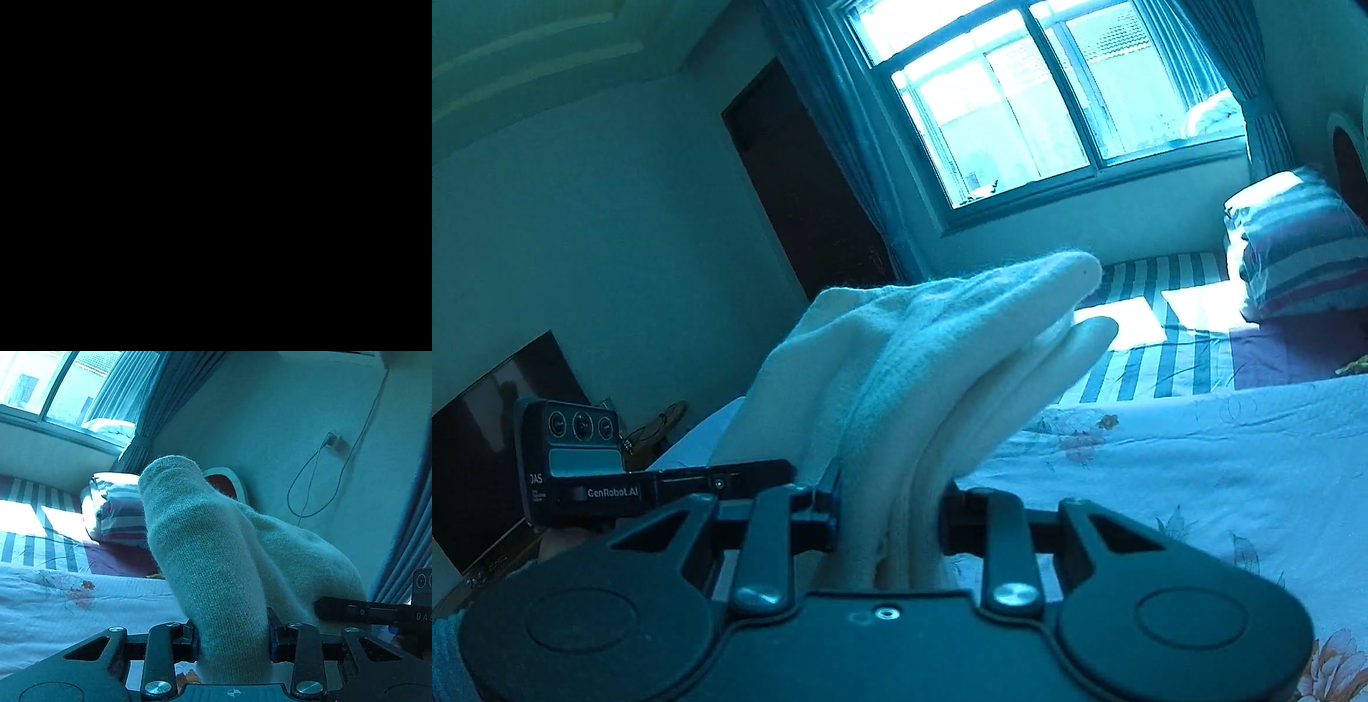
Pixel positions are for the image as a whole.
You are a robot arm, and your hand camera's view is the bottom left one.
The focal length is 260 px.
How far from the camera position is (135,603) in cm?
55.8

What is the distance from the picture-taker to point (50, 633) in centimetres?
34.6

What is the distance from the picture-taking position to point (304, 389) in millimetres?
1391

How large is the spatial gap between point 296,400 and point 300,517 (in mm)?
766

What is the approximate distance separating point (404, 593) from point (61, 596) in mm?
1066

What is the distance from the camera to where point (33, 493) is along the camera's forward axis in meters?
1.42

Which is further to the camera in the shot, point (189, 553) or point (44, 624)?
point (44, 624)

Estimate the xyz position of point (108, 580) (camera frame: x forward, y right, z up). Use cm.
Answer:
(58.7, -26.8, -12.7)

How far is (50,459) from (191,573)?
1.95 meters

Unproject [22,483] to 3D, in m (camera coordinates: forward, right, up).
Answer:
(1.421, -1.378, 0.341)

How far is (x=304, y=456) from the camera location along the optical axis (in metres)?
1.33

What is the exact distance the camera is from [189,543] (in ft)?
0.43

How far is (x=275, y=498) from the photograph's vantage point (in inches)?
55.66

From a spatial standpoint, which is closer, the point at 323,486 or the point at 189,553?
the point at 189,553

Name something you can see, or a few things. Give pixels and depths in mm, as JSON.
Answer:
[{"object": "pale knitted sock", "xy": [213, 561], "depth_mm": 128}, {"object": "floral-quilted bed", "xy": [28, 606], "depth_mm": 366}]

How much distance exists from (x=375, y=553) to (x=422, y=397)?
0.89 meters

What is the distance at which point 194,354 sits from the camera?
1721 millimetres

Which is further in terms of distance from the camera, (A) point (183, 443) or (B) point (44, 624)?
(A) point (183, 443)
